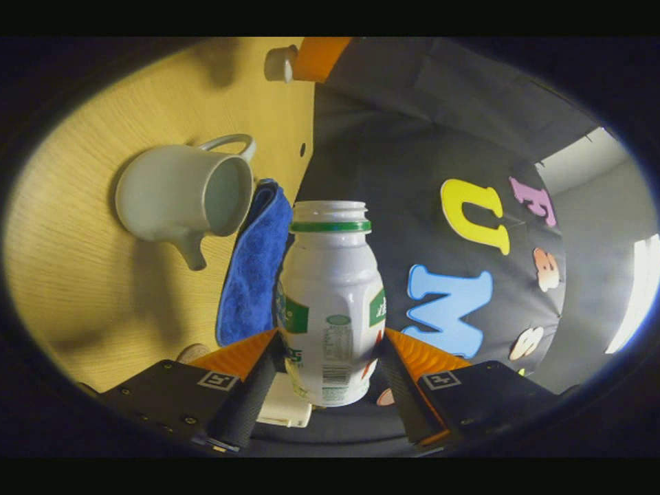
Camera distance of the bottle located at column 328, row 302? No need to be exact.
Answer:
The bottle located at column 328, row 302 appears at a camera distance of 9 centimeters.
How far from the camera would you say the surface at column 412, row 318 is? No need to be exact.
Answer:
The surface at column 412, row 318 is at a depth of 54 centimeters.
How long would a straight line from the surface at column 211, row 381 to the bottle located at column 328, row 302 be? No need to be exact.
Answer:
A straight line from the surface at column 211, row 381 to the bottle located at column 328, row 302 would be 7 centimeters long.
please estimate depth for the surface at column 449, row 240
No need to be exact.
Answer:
The estimated depth of the surface at column 449, row 240 from the camera is 57 centimeters.
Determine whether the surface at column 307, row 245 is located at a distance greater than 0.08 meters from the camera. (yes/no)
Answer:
yes
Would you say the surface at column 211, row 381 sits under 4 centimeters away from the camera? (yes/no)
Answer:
no
